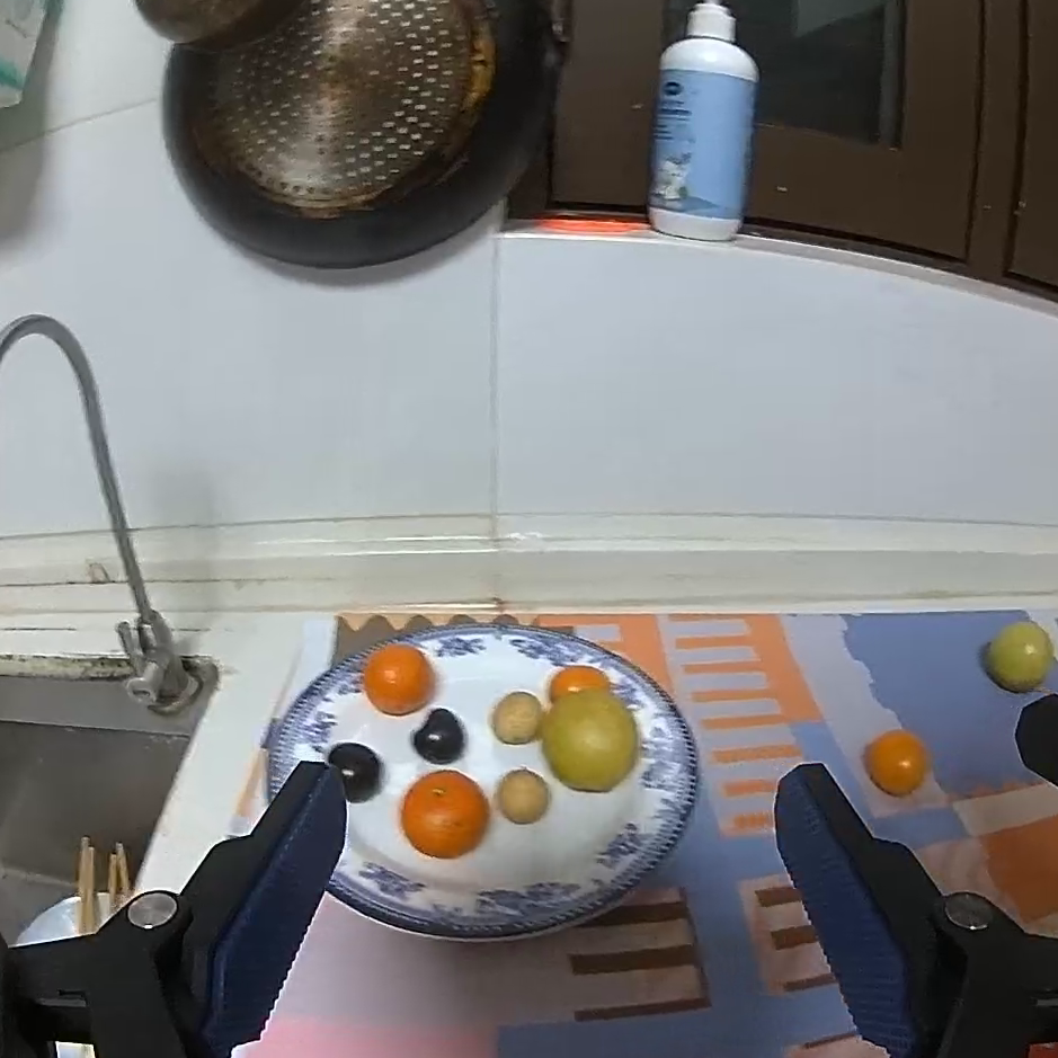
Sliding a ruler held flat across the picture from its bottom edge upward, which of the soap bottle at [704, 119] or the large yellow-green fruit at [592, 741] does the ruler reach first?
The large yellow-green fruit
If this image were displayed normally, would the soap bottle at [704, 119] show up on the left or right half?
Right
